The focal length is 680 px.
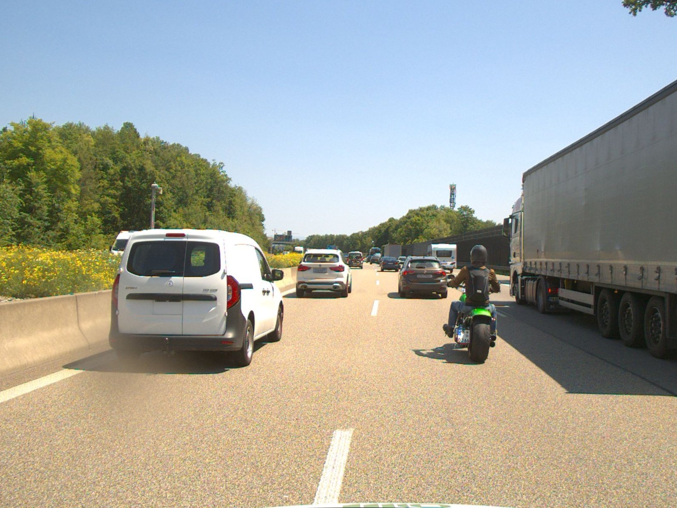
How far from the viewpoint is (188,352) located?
313 inches

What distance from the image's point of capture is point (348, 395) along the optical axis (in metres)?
7.49

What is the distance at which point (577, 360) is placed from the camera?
398 inches

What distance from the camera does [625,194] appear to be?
1228 cm

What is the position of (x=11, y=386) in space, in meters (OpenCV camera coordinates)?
(-3.72, 1.44, 7.92)

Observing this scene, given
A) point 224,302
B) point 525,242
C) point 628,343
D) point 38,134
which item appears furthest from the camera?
point 38,134

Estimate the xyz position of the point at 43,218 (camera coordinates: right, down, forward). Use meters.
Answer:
(-27.35, -3.13, 64.38)

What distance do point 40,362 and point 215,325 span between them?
283 centimetres

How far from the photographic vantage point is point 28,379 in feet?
27.5

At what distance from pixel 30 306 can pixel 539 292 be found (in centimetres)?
1408

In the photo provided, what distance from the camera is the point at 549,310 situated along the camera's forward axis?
18316mm

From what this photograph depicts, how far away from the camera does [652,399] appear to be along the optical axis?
7360mm

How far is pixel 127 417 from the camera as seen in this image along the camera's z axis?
21.5 ft

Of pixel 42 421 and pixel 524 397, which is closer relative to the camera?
pixel 42 421

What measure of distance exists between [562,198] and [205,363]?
11.4 m

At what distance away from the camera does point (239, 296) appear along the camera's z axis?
341 inches

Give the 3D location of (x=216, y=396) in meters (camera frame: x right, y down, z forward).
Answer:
(-1.33, 1.48, 7.49)

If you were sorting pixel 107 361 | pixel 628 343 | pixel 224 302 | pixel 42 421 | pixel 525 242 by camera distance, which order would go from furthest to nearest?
pixel 525 242, pixel 628 343, pixel 107 361, pixel 224 302, pixel 42 421

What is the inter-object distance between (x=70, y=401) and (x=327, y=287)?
16300 mm

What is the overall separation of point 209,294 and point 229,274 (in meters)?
0.56

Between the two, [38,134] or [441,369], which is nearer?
[441,369]

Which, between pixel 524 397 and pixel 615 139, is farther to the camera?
pixel 615 139

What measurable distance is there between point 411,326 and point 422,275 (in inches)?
354
